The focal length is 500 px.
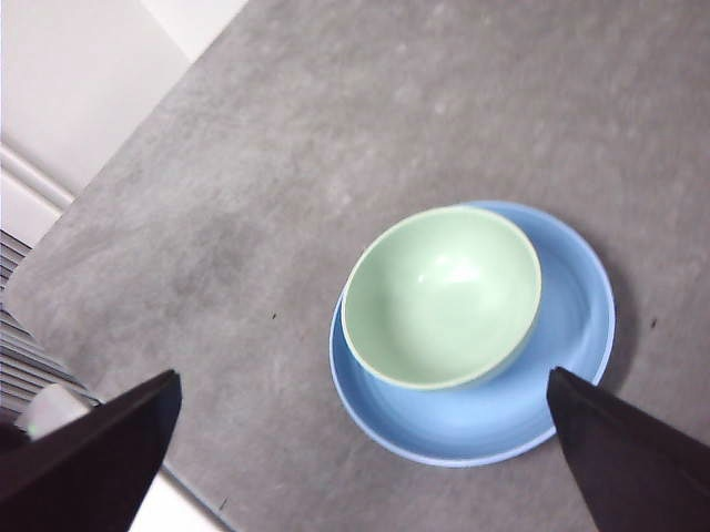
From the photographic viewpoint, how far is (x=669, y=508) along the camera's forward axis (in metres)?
0.081

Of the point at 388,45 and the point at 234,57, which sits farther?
the point at 234,57

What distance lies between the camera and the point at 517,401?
32.2cm

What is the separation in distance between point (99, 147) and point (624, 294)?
1.213 m

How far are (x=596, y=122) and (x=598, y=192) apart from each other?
0.240 ft

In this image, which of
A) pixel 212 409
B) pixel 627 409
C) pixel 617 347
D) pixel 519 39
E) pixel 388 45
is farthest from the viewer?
pixel 388 45

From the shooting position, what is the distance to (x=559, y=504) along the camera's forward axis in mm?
287

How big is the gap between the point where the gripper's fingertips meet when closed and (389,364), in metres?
0.220

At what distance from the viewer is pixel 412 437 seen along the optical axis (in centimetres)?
33.3

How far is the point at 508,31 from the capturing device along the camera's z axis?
529 mm

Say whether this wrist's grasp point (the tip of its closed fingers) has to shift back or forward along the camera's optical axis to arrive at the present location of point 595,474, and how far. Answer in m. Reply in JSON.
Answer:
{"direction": "back", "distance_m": 0.021}

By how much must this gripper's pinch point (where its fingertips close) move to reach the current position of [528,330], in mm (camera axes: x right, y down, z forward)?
(95, 9, 169)

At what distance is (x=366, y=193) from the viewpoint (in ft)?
1.614

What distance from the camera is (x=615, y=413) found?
96 millimetres

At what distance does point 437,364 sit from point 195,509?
0.221 m

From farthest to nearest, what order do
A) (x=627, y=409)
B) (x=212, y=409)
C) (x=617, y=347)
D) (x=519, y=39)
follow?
(x=519, y=39)
(x=212, y=409)
(x=617, y=347)
(x=627, y=409)

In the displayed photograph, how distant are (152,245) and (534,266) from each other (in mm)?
465

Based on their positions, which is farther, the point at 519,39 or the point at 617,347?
the point at 519,39

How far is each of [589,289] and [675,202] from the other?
95 millimetres

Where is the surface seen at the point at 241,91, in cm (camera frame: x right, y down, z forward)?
(-17.5, -24.7, 71.5)

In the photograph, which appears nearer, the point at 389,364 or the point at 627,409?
the point at 627,409

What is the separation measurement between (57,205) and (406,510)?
1.335 meters

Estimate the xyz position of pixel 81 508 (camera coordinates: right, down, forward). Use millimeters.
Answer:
(-49, 43, 87)

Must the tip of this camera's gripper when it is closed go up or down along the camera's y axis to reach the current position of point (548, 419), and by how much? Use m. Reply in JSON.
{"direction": "down", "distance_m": 0.063}

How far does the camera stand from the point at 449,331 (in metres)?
0.368

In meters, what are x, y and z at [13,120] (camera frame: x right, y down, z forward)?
(-0.758, -0.313, 1.084)

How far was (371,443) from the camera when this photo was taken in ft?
1.169
